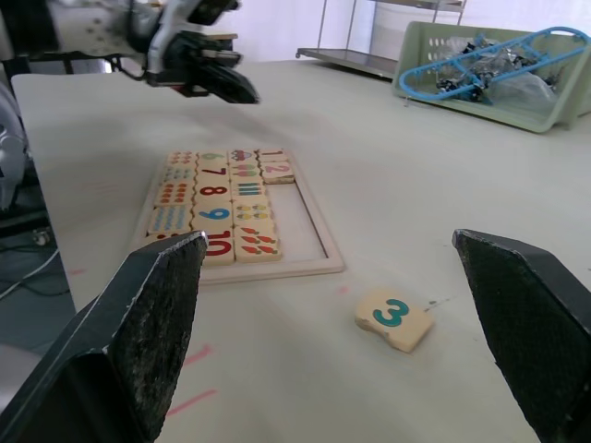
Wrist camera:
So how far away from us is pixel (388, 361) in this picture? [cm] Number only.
16.9
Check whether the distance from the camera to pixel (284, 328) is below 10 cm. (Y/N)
N
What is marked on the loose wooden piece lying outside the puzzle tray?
It is marked with the number 3.
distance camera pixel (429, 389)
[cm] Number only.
15.7
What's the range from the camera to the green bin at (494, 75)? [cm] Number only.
56.3
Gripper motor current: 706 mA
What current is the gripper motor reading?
The gripper motor current reads 706 mA.
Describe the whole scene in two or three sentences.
Two dark gripper fingers frame a pale tabletop holding a wooden tray of puzzle tiles, with one loose piece lying outside it. A plastic bin with bagged items and a blue looped object sits at the back right. Part of another robot arm appears, blurred, at the upper left.
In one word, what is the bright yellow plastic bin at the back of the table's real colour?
Green
